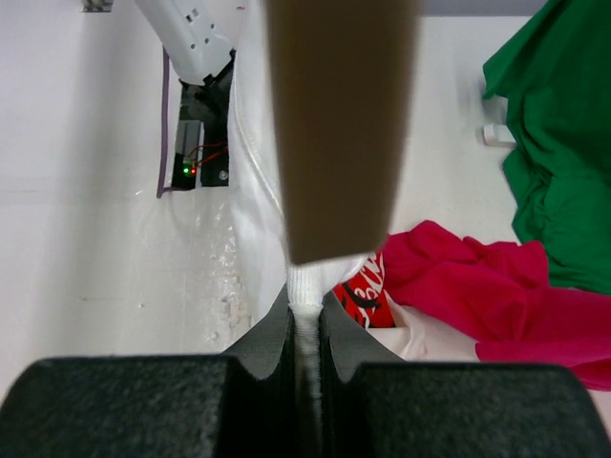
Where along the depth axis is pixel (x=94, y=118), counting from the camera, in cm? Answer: approx. 59.6 cm
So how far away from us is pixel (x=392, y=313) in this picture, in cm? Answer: approx. 47.1 cm
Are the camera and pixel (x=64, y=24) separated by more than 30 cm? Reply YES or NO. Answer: YES
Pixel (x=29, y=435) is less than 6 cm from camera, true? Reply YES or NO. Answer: YES
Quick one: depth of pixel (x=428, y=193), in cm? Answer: approx. 57.1 cm
